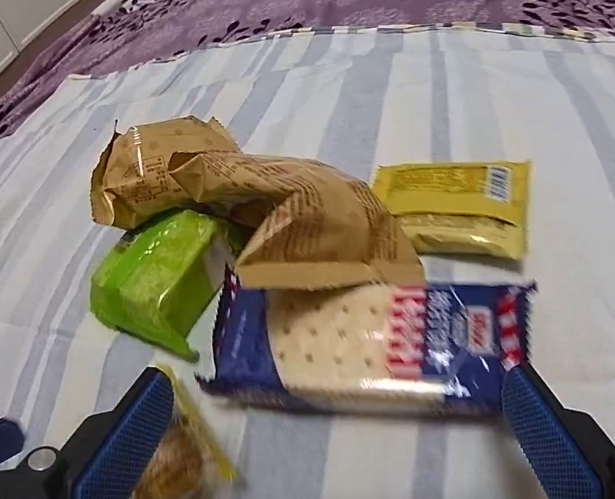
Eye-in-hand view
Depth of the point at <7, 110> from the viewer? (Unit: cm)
about 66.6 cm
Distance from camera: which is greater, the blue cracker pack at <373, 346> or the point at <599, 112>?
the point at <599, 112>
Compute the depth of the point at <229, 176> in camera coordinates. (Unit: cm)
about 16.5 cm
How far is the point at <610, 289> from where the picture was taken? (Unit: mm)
about 142 mm
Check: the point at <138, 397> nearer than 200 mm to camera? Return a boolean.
true
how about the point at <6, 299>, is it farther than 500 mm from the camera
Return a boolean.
false
